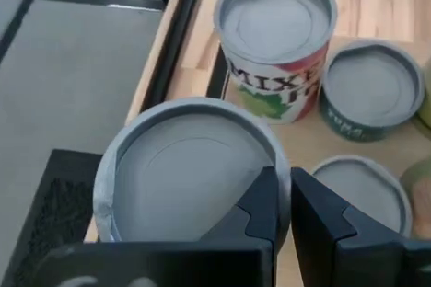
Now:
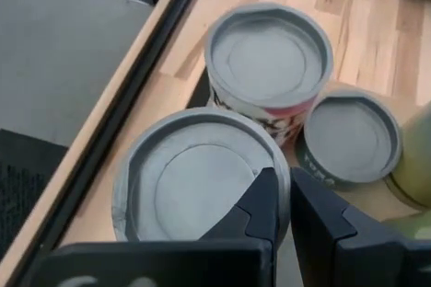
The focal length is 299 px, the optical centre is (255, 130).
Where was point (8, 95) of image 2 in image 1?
[54, 120]
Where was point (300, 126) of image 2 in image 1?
[319, 82]
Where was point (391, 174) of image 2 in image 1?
[418, 113]
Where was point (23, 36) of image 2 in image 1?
[56, 64]
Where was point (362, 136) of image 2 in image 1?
[383, 82]
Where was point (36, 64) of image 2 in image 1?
[71, 88]
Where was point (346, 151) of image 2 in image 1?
[369, 99]
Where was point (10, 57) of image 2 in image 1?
[49, 86]
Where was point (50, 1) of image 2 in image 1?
[72, 27]
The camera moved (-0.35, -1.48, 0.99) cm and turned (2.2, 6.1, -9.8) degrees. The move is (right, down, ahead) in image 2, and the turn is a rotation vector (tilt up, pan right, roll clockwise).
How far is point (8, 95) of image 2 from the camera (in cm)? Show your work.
Match in image 1: (54, 120)
Lens distortion: small
With the camera's turn undone = (54, 120) rotated by (-2.2, -6.1, 9.8) degrees = (9, 91)
Parallax in y = 91 − 95 = -4 px, too small to triangulate
Estimated depth ≈ 118.5 cm
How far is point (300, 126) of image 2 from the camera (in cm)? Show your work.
Match in image 1: (319, 82)
Lens distortion: small
With the camera's turn undone = (319, 82) rotated by (-2.2, -6.1, 9.8) degrees = (292, 103)
Parallax in y = 103 − 126 = -23 px
Pixels from centre = 103 − 130 = -27 px
Depth = (focal length × move down − pixels from centre × move ahead) / parallax = (299 × (-1.48) − (-27) × 0.99) / (-23) = (-442.52 − (-26.73)) / (-23) = -415.79 / (-23) = 18.1 cm
